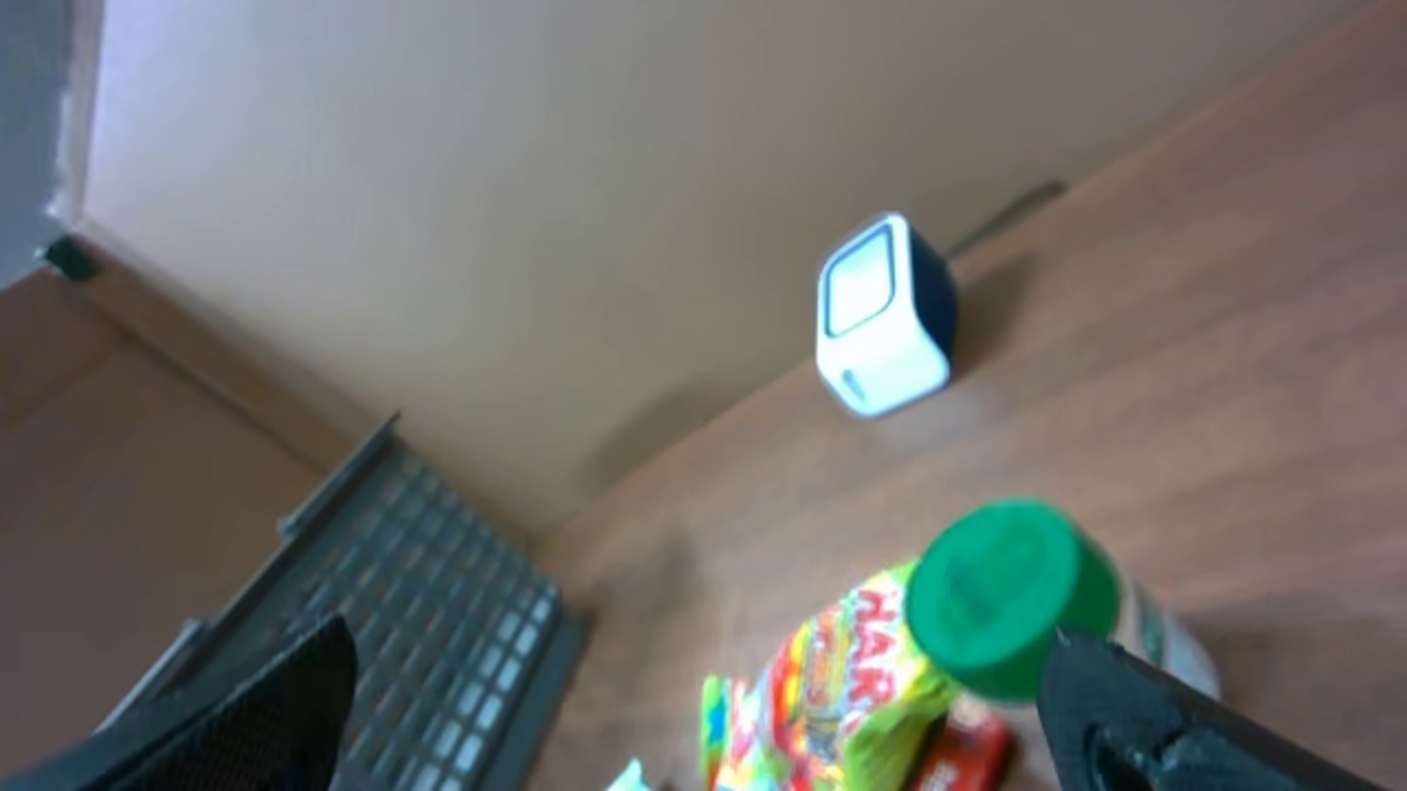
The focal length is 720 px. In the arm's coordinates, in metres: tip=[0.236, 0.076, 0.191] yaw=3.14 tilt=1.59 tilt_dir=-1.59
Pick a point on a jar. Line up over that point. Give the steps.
Jar: pixel (1018, 578)
Where the gripper would land: below the picture
Gap right in the picture: about 0.018 m
Gap up in the picture: about 0.107 m
Picture right, in the arm's axes = (cos(yaw), sin(yaw)) = (cos(3.14), sin(3.14)) = (-1.000, 0.002)
Picture up, in the arm's axes = (-sin(yaw), cos(yaw)) = (-0.002, -1.000)
Move = gap right * picture right + gap up * picture up = 0.018 * (-1.000, 0.002) + 0.107 * (-0.002, -1.000) = (-0.018, -0.107) m
Goal = tip + move = (0.236, 0.076) + (-0.018, -0.107) = (0.218, -0.031) m
Length of the move = sqrt((-0.018)^2 + (-0.107)^2) = 0.109 m
Already lined up (within 0.02 m)? 0.109 >= 0.02, so no
